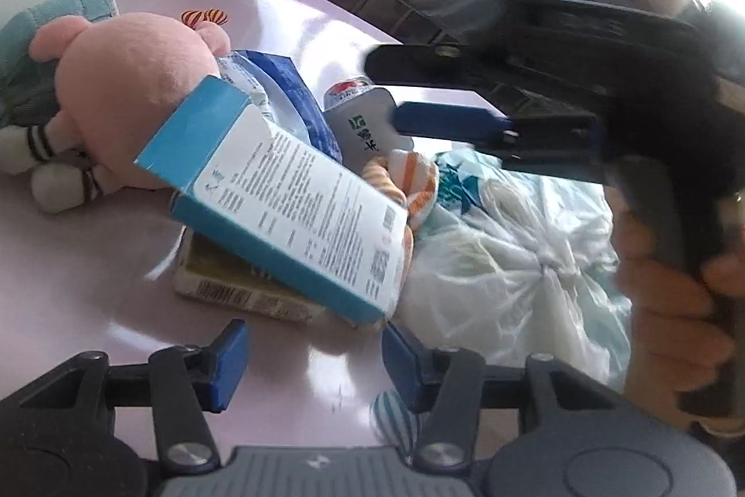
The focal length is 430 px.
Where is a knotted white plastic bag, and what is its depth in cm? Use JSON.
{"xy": [514, 263], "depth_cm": 23.6}
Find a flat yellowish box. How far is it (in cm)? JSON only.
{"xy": [238, 289], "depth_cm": 19.4}
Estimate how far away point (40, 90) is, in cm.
17.7
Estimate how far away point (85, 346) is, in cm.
16.0
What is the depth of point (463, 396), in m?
0.08
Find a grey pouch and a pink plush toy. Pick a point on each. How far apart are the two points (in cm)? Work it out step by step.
Grey pouch: at (365, 125), depth ≈ 28.1 cm
Pink plush toy: at (123, 79), depth ≈ 17.3 cm
Gap in the image plane ≈ 12.0 cm
Depth gap = 28.1 - 17.3 = 10.8 cm
Total distance = √(gap in the image plane² + depth gap²) = √(12.0² + 10.8²) = 16.1 cm
